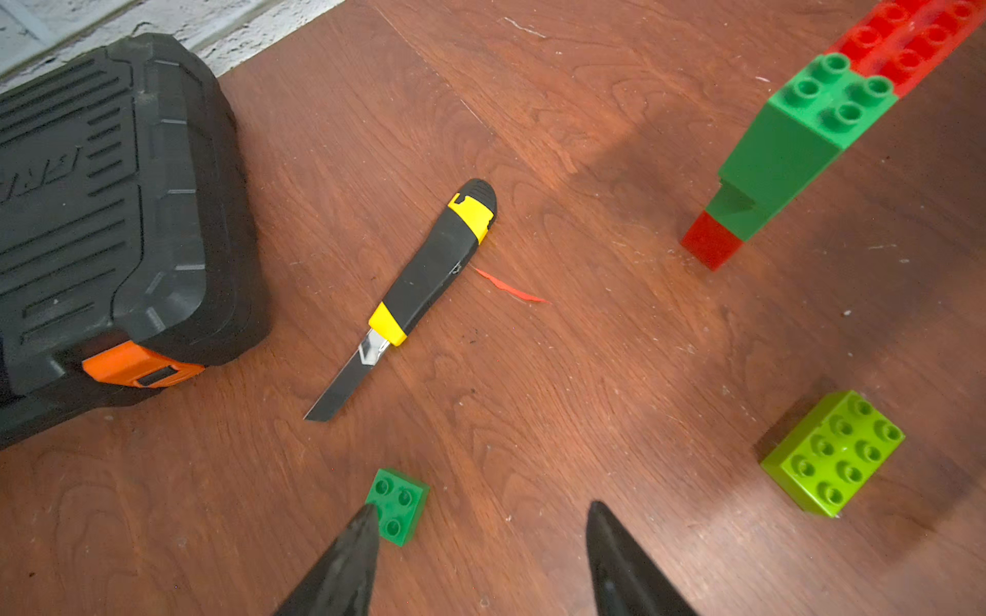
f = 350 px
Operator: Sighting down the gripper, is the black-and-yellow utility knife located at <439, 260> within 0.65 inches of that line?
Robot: No
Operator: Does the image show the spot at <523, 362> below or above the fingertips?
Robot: Above
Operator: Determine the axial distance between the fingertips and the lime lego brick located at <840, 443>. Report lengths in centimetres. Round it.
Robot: 8 centimetres
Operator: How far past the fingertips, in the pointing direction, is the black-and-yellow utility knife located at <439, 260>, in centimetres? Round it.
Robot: 19 centimetres
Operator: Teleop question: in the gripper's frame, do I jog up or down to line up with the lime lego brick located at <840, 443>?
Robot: Down
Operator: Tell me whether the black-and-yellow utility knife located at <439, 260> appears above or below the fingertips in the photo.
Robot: Above
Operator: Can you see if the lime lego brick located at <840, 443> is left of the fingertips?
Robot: No
